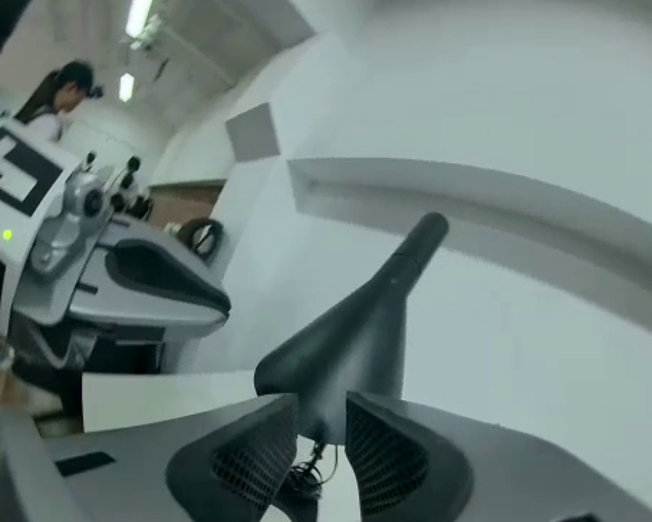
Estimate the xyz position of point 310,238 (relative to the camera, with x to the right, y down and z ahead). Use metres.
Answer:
(-0.059, -0.088, 0.850)

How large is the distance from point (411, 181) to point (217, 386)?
79.8cm

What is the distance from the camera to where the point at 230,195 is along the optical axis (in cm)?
94.9

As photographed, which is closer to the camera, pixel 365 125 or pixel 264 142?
pixel 365 125

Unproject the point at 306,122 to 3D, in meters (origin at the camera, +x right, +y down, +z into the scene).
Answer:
(-0.080, -0.581, 0.839)

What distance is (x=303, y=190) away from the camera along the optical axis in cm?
93.3

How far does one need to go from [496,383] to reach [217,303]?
0.59m

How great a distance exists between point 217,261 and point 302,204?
0.43 meters

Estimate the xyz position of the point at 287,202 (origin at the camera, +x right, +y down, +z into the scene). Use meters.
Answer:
(-0.158, -0.244, 0.892)

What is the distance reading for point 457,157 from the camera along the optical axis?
17.50 inches

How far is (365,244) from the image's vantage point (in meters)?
0.71

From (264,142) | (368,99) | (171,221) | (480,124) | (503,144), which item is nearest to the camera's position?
(503,144)

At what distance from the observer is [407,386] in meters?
0.49

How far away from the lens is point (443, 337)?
488 millimetres

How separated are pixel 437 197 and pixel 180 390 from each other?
882 millimetres

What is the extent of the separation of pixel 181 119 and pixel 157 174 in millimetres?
1669

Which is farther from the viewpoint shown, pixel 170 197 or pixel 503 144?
pixel 170 197

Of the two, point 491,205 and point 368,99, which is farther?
point 368,99

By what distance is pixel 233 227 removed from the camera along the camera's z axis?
827 millimetres

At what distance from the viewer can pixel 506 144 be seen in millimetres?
385

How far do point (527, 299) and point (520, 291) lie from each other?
25mm

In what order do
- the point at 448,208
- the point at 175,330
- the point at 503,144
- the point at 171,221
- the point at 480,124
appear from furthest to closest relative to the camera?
1. the point at 171,221
2. the point at 448,208
3. the point at 480,124
4. the point at 503,144
5. the point at 175,330

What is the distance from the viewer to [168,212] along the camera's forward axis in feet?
8.16
